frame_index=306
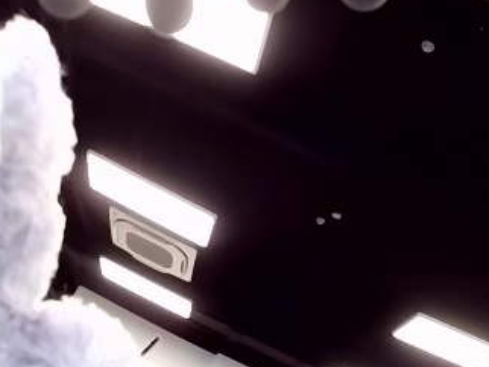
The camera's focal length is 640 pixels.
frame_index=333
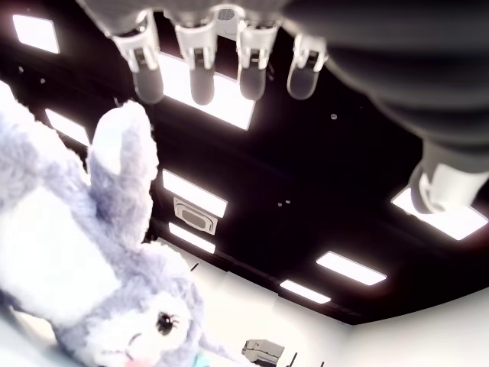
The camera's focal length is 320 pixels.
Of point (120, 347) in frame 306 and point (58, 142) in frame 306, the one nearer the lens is point (58, 142) in frame 306.
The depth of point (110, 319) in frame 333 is 5.8 inches.
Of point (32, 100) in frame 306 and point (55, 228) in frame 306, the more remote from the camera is point (55, 228) in frame 306.
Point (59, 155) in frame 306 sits 6.6 inches from the camera.
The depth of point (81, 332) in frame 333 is 5.6 inches.
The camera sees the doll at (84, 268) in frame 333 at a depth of 5.7 inches.
